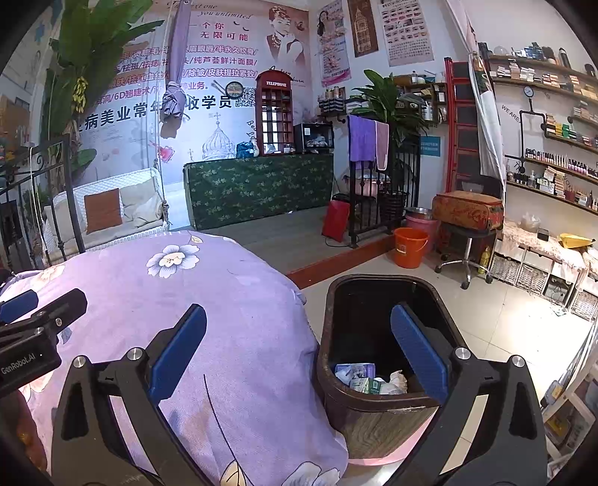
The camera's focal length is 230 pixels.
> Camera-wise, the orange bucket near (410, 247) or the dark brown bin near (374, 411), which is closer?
the dark brown bin
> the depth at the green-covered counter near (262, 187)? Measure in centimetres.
~261.5 cm
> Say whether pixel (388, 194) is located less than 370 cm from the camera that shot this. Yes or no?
yes
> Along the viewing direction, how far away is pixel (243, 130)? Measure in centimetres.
~271.6 cm
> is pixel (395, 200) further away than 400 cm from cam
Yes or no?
no
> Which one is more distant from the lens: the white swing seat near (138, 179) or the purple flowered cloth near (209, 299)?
the white swing seat
